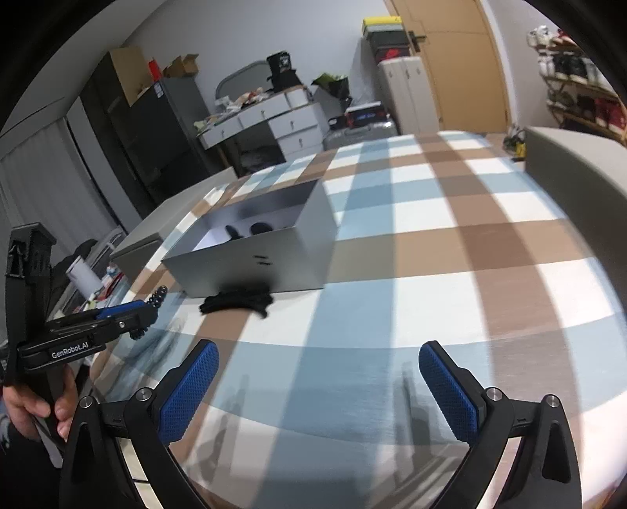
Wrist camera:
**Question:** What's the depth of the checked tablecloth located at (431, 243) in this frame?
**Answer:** Roughly 20.4 centimetres.

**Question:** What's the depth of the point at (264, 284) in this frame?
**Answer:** Roughly 22.1 centimetres.

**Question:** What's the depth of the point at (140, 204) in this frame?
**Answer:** Roughly 217.8 centimetres.

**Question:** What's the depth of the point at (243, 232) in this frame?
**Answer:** Roughly 30.6 centimetres.

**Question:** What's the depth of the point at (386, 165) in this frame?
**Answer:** Roughly 37.9 centimetres.

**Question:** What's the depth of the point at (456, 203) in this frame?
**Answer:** Roughly 23.5 centimetres.

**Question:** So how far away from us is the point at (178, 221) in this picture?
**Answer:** The camera is 49.8 centimetres from the point at (178, 221).

